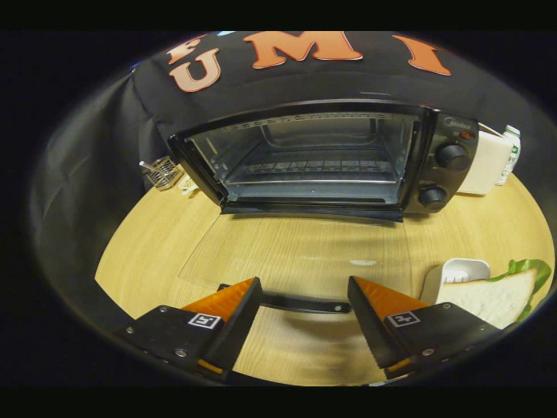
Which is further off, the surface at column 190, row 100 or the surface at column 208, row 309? the surface at column 190, row 100
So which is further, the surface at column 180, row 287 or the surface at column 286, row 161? the surface at column 286, row 161
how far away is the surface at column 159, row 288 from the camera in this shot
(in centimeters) 27.1 cm
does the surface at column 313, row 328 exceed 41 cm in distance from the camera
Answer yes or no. no
